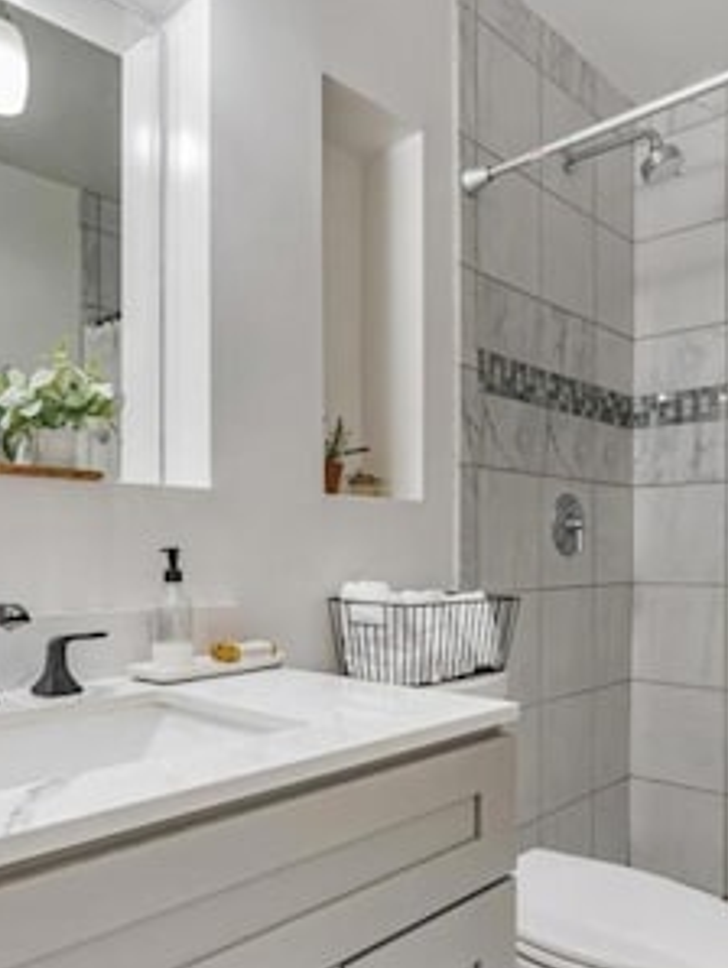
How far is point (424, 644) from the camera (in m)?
1.47
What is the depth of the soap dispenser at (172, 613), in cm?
123.6
